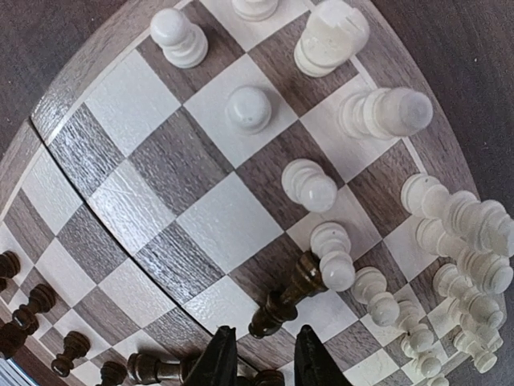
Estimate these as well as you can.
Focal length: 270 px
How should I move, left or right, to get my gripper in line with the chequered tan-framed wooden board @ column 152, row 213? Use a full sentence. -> Horizontally, the chequered tan-framed wooden board @ column 152, row 213 is offset from the gripper to the left.
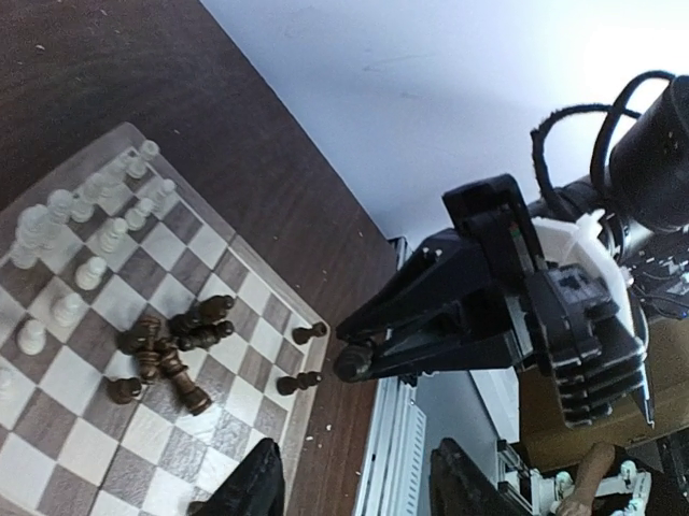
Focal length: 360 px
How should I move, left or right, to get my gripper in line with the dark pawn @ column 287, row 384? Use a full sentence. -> Horizontally, the dark pawn @ column 287, row 384 is offset from the gripper to the left.
